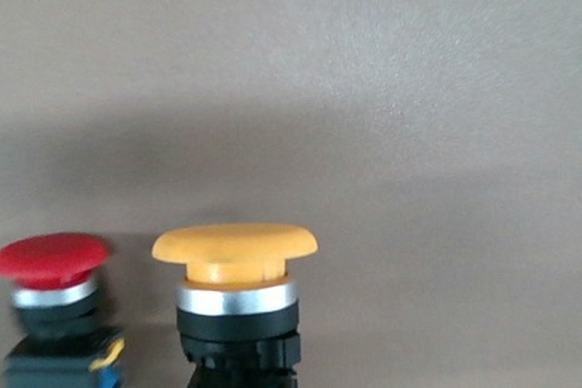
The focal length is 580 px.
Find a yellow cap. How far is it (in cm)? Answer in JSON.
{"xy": [224, 255], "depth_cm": 13.0}
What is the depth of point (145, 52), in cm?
20.9
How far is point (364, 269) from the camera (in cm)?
22.7
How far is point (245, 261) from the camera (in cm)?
13.0
